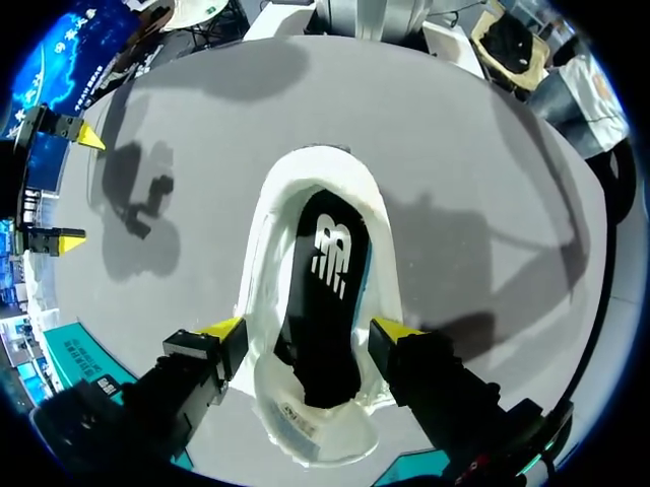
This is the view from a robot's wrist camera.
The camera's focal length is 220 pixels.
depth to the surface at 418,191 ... 19.8 centimeters
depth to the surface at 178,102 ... 22.3 centimeters
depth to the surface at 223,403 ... 21.5 centimeters
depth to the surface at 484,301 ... 19.0 centimeters
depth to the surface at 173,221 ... 22.1 centimeters
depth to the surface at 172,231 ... 22.1 centimeters
